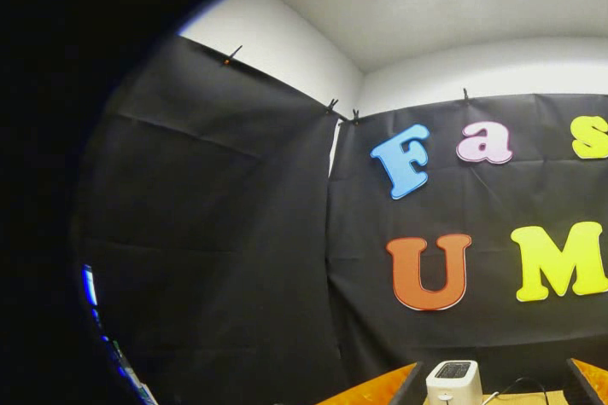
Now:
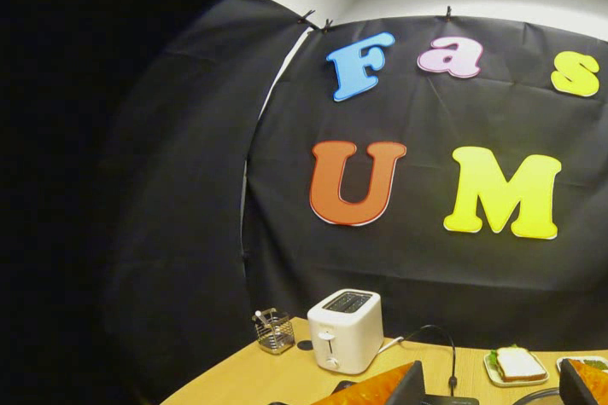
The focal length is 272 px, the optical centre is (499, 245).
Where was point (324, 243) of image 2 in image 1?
[416, 327]
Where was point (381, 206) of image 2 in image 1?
[460, 291]
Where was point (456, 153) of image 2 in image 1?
[513, 235]
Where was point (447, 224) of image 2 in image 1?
[520, 296]
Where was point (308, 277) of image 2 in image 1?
[405, 356]
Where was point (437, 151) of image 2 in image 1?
[497, 235]
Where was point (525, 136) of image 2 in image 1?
[566, 208]
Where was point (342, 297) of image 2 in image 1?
[445, 367]
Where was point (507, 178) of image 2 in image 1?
[560, 248]
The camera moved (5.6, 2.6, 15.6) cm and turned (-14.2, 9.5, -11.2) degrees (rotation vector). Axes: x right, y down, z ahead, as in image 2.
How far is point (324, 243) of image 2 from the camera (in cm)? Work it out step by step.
Same point in image 1: (416, 327)
Lens distortion: too large to triangulate
Depth ≈ 72.1 cm
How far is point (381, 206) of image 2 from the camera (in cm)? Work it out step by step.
Same point in image 1: (460, 291)
Lens distortion: too large to triangulate
Depth ≈ 74.9 cm
